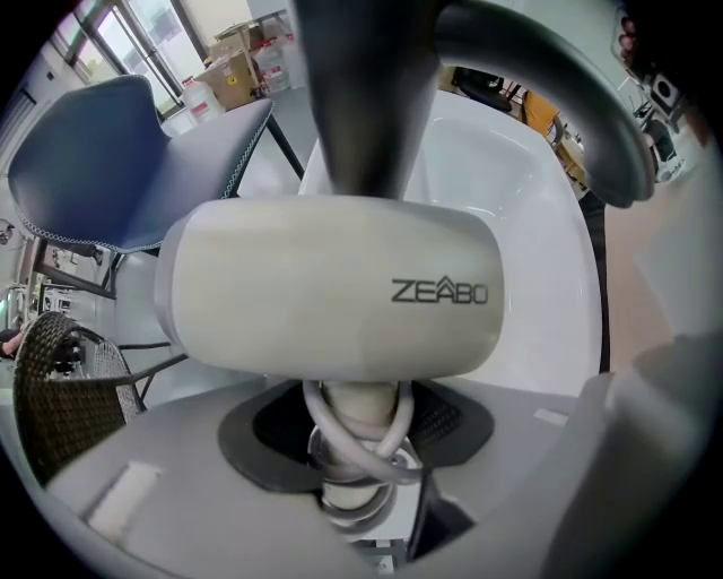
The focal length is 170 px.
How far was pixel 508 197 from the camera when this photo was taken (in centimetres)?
16.7

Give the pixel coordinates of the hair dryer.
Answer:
(328, 290)

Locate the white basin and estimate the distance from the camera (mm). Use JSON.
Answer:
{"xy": [510, 205], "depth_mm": 166}
